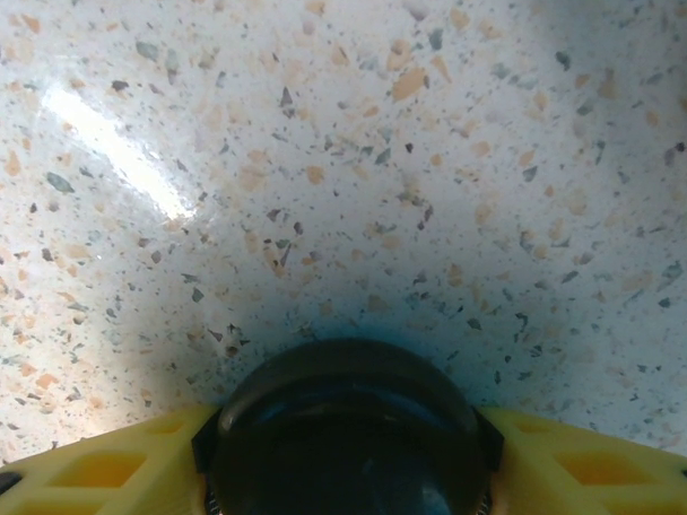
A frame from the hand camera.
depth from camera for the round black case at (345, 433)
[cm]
7

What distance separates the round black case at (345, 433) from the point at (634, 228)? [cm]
6

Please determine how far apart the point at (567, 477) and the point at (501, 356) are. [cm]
3

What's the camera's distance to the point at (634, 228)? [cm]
8

